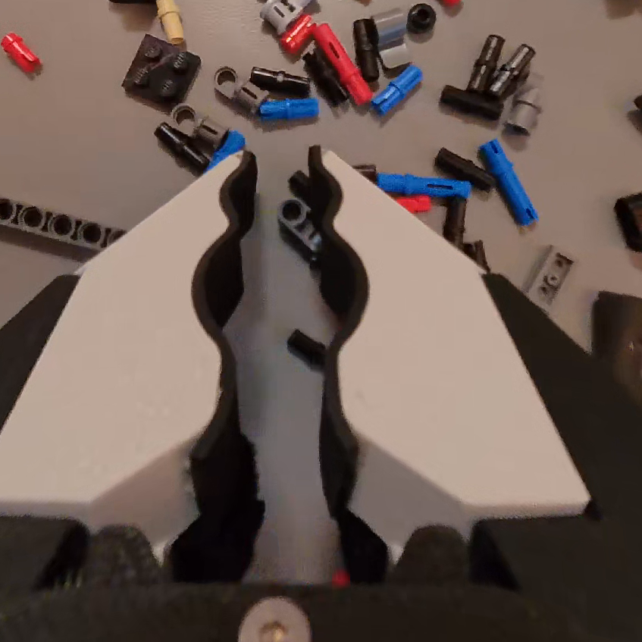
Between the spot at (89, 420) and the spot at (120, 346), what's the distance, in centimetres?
approx. 1.2 cm
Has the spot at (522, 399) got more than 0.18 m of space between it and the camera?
no
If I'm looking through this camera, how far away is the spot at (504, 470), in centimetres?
approx. 7.2 cm
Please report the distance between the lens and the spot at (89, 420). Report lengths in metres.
approx. 0.073 m
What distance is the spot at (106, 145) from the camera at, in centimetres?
approx. 15.7 cm
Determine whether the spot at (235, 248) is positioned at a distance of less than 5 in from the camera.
yes
